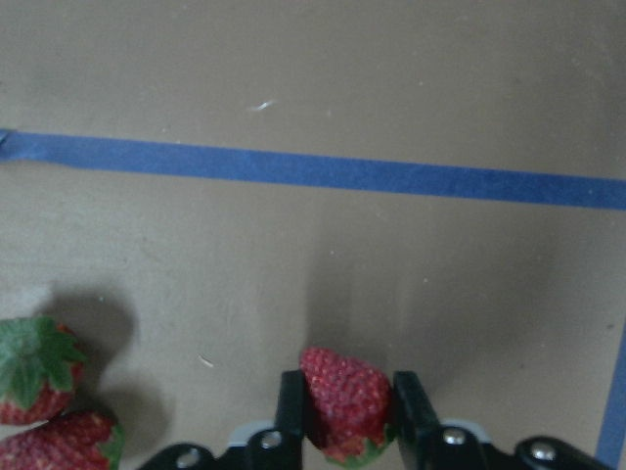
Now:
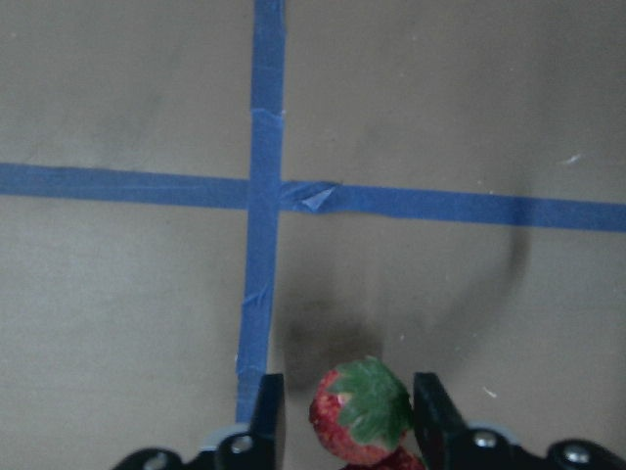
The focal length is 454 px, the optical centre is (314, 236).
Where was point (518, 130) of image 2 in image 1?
[200, 74]
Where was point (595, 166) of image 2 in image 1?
[291, 114]
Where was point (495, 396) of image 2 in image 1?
[212, 366]
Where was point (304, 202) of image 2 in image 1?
out of view
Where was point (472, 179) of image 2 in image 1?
[155, 127]
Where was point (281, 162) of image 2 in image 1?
out of view
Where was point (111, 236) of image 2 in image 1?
out of view
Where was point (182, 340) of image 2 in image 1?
out of view
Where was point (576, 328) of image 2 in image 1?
[293, 294]
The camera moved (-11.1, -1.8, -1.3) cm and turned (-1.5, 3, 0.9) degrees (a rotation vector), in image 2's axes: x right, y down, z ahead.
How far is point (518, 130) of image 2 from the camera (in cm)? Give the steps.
Match in image 1: (200, 74)
Lens distortion: small
With the camera's turn undone = (200, 74) rotated by (1.5, -3, -0.9) degrees = (170, 60)
Shift in x = 170 - 518 = -348 px
Pixels from centre = 170 - 314 = -144 px
Depth = (focal length * move right - pixels from centre * move ahead) / shift = (454 * (-11.1) - (-144) * (-1.3)) / (-348) = (-5039.4 - 187.2) / (-348) = -5226.6 / (-348) = 15.0 cm
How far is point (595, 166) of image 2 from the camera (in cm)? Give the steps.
Match in image 1: (291, 114)
Lens distortion: small
With the camera's turn undone = (291, 114) rotated by (1.5, -3, -0.9) degrees = (265, 101)
Shift in x = 265 - 595 = -330 px
Pixels from centre = 265 - 314 = -49 px
Depth = (focal length * move right - pixels from centre * move ahead) / shift = (454 * (-11.1) - (-49) * (-1.3)) / (-330) = (-5039.4 - 63.7) / (-330) = -5103.1 / (-330) = 15.5 cm
